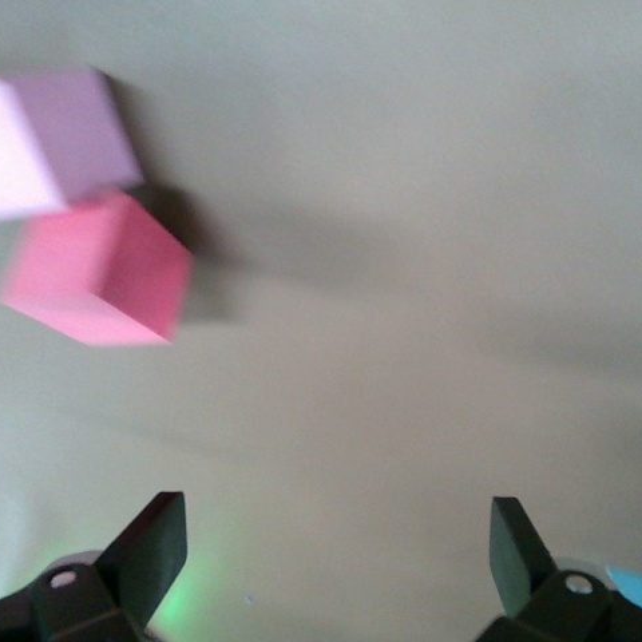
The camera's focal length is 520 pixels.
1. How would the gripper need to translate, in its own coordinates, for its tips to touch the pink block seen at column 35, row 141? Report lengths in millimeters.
Measured from the fingertips in the gripper frame, the pink block seen at column 35, row 141 lies 146 mm to the left, 141 mm up and 86 mm forward.
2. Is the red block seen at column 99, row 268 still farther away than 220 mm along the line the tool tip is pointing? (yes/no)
no
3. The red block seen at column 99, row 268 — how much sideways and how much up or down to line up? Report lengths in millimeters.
To line the gripper up with the red block seen at column 99, row 268, it should move 125 mm to the left and 83 mm up.
